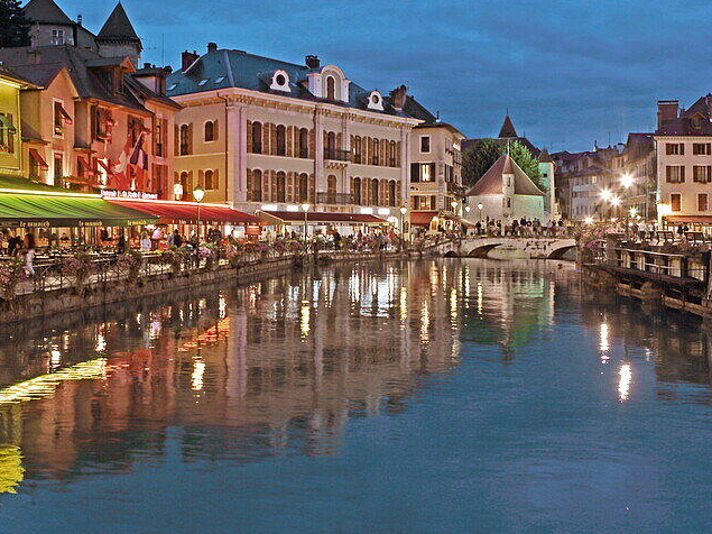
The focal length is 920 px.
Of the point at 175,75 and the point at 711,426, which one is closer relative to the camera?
the point at 711,426

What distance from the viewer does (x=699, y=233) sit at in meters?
40.2

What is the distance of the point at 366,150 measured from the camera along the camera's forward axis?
7243 cm

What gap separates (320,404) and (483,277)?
3864 centimetres

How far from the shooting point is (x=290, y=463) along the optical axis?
11.5m

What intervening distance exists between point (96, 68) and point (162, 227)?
9855mm

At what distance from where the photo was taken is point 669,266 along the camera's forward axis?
35.4 meters

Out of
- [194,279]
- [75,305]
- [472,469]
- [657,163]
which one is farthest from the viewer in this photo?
[657,163]

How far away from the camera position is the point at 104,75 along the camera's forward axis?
1856 inches

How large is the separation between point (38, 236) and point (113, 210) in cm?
648

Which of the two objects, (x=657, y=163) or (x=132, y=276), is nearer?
(x=132, y=276)

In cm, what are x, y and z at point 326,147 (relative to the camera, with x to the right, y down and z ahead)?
(-220, -893, 6828)

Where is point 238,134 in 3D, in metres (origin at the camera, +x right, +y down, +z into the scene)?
(-7.95, -8.96, 61.14)

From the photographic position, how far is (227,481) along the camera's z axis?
1062 cm

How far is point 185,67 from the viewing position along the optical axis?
2648 inches

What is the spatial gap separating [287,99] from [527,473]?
54683mm

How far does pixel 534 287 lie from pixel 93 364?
101 feet

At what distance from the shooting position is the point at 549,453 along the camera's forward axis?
12408 mm

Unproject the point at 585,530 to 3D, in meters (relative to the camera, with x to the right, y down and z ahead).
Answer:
(2.25, 2.59, 9.35)

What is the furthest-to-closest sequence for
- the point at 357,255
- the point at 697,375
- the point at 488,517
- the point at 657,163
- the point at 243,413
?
the point at 657,163
the point at 357,255
the point at 697,375
the point at 243,413
the point at 488,517

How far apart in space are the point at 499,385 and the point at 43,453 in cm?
900

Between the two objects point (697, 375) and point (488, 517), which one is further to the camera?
point (697, 375)

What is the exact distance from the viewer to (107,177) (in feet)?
149
